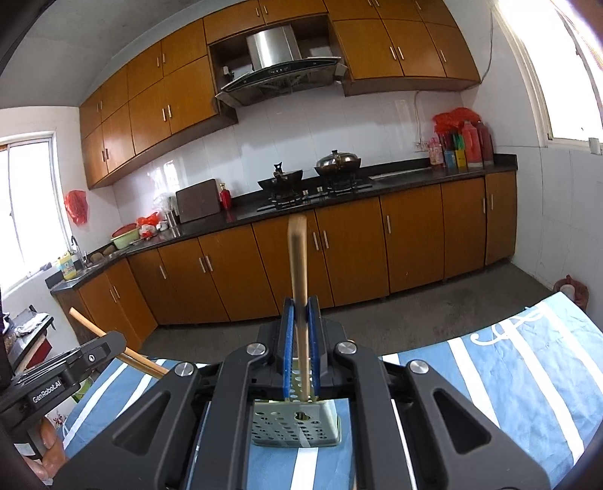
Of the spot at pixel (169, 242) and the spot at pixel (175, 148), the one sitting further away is the spot at pixel (175, 148).
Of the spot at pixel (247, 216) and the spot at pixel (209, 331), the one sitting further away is the spot at pixel (209, 331).
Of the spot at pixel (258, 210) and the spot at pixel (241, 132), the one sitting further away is the spot at pixel (241, 132).
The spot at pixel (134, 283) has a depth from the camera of 5.1 feet.
